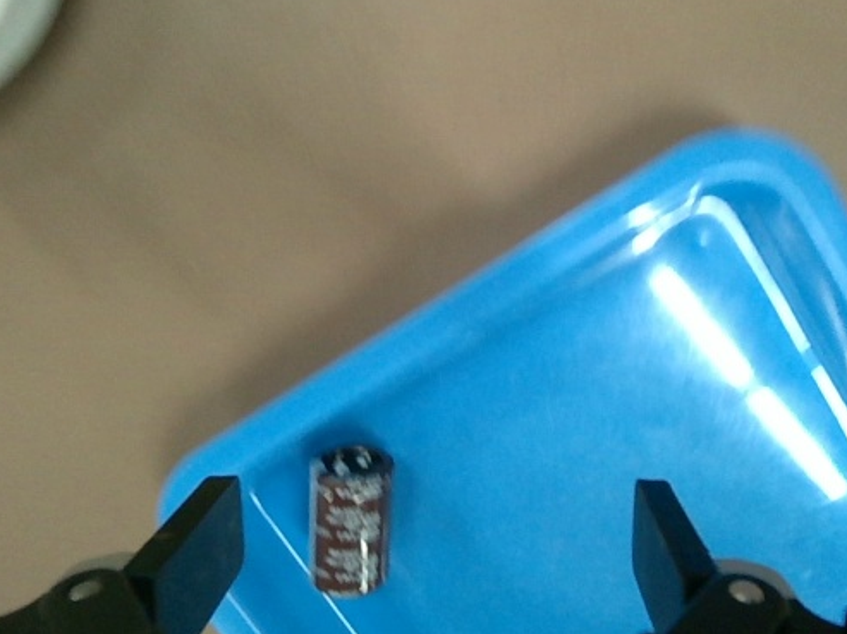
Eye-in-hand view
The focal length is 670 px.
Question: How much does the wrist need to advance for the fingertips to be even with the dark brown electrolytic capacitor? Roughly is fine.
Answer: 6 cm

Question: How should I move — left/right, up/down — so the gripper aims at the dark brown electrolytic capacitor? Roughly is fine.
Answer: left: 3 cm, down: 3 cm

